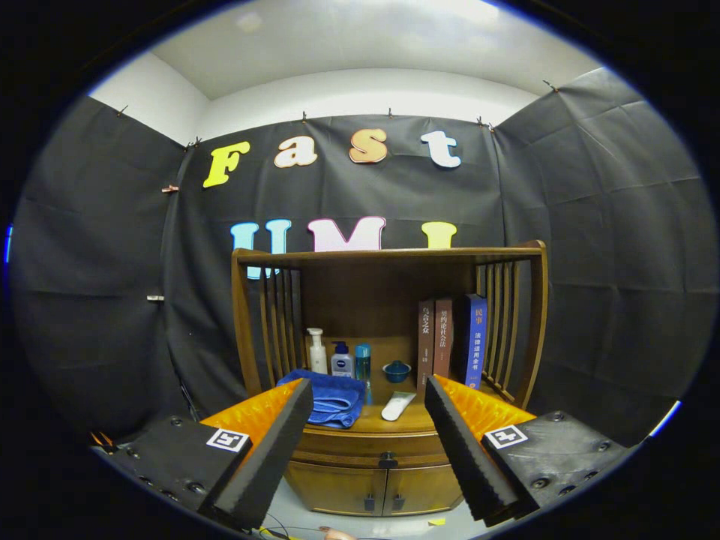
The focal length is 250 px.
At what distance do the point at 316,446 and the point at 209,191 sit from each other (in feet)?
4.632

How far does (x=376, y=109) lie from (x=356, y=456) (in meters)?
1.854

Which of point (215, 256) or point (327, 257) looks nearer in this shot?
point (327, 257)

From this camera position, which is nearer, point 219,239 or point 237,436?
point 237,436

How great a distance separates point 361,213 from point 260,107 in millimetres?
1331

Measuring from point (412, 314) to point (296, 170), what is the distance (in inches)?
38.81

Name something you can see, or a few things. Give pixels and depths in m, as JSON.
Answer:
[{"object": "small dark knob", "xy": [387, 460], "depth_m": 0.329}, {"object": "folded blue towel", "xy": [328, 397], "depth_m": 0.419}, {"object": "teal bottle", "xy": [363, 362], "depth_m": 0.581}, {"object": "blue bowl", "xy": [397, 370], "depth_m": 0.587}, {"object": "top shelf", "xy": [385, 255], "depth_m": 0.376}, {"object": "white tube", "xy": [397, 406], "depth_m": 0.447}]

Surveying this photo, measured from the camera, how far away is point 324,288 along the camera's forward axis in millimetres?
736

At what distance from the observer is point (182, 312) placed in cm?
103.8

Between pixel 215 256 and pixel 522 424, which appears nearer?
pixel 522 424

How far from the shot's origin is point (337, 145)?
115.9 centimetres

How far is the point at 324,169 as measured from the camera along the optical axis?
1136 millimetres

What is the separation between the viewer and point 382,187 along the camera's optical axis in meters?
1.111

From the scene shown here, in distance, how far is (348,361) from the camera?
0.607 metres

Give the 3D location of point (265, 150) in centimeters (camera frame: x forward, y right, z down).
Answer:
(116.8, -53.7, -78.3)

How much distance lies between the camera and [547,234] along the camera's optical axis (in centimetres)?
85.2

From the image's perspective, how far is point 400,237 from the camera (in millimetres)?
1067

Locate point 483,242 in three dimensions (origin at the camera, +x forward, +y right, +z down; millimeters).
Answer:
(1052, 579, -154)
